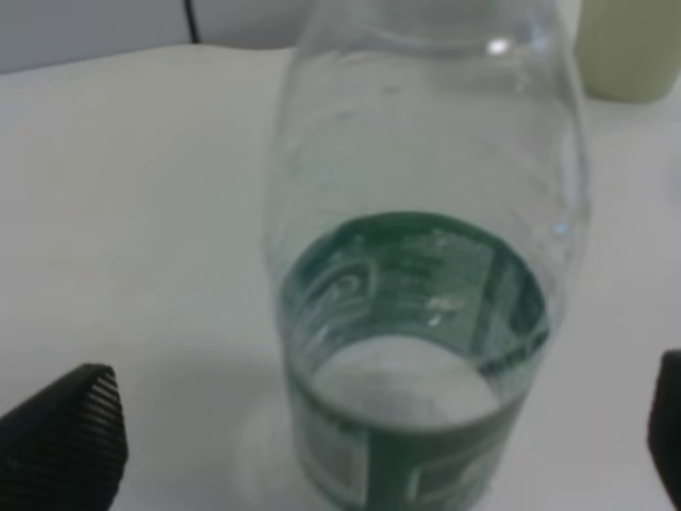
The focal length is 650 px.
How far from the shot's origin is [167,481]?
0.515 ft

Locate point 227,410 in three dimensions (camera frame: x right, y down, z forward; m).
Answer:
(-0.030, 0.043, 0.174)

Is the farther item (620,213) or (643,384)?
(620,213)

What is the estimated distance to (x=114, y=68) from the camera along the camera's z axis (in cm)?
33.9

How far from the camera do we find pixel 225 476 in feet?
0.520

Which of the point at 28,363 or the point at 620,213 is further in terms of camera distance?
the point at 620,213

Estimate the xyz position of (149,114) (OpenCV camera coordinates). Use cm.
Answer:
(-8.8, -6.3, 30.3)

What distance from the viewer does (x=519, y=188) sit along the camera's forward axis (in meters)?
0.263

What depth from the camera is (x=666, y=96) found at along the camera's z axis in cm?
33.6

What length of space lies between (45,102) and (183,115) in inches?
2.62

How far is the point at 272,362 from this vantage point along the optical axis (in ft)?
0.615

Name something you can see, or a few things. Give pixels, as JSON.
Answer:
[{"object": "bottle", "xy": [420, 319]}]

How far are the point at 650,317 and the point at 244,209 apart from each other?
14.5cm

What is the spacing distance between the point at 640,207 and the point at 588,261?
4.4 cm

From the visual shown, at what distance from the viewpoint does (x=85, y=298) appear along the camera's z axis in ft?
0.671

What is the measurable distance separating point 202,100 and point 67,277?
0.434 ft

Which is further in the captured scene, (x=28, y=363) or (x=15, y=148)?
(x=15, y=148)

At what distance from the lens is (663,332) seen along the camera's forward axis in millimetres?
198
